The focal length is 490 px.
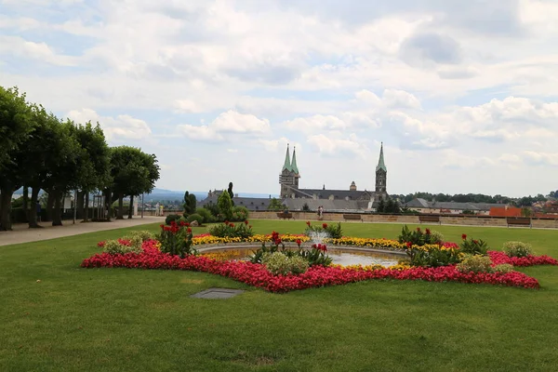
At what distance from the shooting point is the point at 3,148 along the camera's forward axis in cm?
2270

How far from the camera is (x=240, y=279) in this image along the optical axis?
11906mm

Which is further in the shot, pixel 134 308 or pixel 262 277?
pixel 262 277

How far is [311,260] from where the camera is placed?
13820 mm

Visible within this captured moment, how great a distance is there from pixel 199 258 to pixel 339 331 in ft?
24.6

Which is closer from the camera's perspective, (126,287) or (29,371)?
(29,371)

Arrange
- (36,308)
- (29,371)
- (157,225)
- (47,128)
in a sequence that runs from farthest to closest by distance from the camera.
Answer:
1. (157,225)
2. (47,128)
3. (36,308)
4. (29,371)

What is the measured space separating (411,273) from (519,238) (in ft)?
58.4

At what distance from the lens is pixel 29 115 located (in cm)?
2495

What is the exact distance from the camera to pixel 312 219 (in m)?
51.3

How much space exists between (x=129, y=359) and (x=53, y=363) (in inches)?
36.1

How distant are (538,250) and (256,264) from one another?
1410 cm

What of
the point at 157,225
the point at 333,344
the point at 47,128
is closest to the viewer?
the point at 333,344

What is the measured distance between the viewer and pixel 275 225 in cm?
3819

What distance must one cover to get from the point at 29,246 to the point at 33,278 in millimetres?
8064

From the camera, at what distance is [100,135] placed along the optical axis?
1428 inches

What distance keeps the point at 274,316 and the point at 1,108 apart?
20.2 metres

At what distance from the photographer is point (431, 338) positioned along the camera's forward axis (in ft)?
24.3

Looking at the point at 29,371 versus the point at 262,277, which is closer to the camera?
the point at 29,371

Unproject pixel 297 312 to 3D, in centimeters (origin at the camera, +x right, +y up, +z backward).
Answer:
(33, -229, -891)

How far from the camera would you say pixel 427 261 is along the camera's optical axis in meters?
14.1

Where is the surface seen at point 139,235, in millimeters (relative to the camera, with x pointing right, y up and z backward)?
(-5449, -1950, -19219)

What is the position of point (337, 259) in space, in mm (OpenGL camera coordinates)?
(2065, -2627, -17422)
